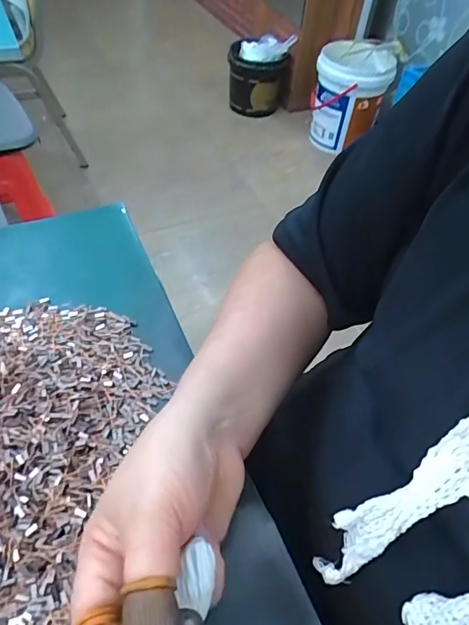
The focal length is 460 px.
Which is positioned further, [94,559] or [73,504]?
[73,504]

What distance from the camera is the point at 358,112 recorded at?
5.502ft

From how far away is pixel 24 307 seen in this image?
0.39 meters

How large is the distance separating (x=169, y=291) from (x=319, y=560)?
1159 millimetres

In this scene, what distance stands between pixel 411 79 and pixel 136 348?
4.373 ft

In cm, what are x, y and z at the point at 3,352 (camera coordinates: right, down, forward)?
(-17.8, 3.1, 35.2)

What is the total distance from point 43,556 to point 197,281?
1182 mm

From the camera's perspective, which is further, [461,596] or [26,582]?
[26,582]

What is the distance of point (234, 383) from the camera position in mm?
266

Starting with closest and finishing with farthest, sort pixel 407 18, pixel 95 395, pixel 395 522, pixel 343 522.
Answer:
1. pixel 395 522
2. pixel 343 522
3. pixel 95 395
4. pixel 407 18

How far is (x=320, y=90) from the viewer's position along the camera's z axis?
5.620 ft

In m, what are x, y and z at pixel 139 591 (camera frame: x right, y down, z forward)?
(-0.037, 0.107, 0.177)

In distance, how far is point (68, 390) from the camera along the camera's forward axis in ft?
1.08

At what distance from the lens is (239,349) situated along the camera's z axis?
0.28 meters

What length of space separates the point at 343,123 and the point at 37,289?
1.58 m

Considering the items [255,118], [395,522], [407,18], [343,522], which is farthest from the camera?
[255,118]

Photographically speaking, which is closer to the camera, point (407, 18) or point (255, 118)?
point (407, 18)

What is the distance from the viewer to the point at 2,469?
0.964 feet

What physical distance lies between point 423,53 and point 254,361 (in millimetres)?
1658

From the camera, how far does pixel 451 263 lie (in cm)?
21.3

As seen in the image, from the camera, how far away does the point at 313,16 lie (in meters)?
1.66

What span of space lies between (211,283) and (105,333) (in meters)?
1.07

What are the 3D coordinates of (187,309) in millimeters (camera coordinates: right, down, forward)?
(-140, -10, 1359)
